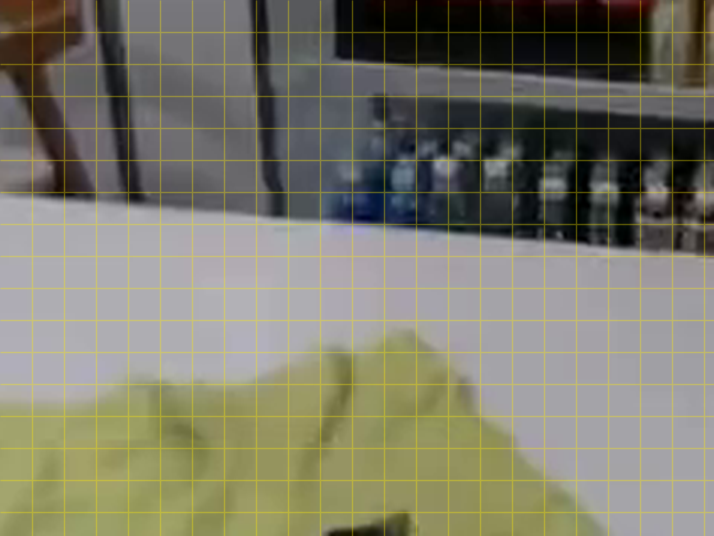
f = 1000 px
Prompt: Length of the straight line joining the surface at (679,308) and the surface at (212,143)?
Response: 5.8 feet

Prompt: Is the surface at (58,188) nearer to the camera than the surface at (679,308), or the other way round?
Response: The surface at (679,308)

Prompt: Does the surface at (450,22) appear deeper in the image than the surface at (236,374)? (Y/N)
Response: Y

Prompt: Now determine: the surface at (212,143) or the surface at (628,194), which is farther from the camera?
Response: The surface at (212,143)

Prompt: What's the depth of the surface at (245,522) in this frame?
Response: 1.3 feet

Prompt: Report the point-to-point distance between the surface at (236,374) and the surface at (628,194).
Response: 3.3 feet

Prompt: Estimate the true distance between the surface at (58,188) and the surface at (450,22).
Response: 2.5 feet

